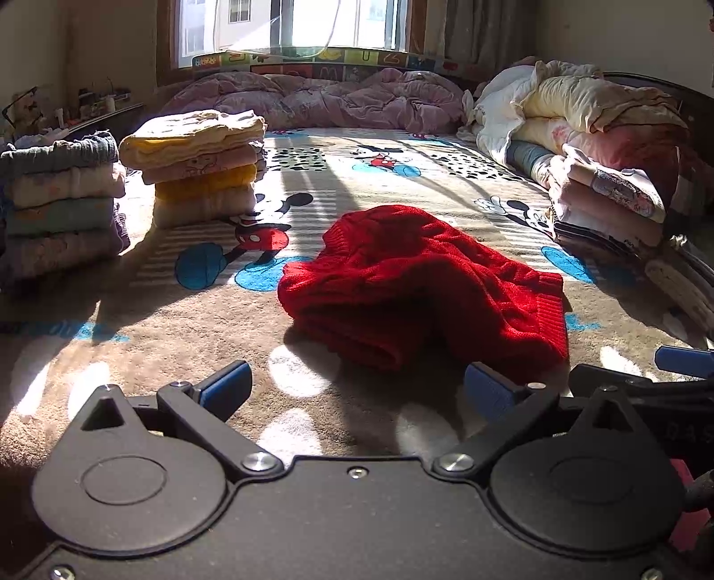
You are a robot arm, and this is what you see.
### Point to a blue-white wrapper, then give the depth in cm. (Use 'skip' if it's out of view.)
skip

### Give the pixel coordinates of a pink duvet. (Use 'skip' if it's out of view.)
x=312, y=98

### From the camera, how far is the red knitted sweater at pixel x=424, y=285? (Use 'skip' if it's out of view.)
About 32.7 cm

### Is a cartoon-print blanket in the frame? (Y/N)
Y

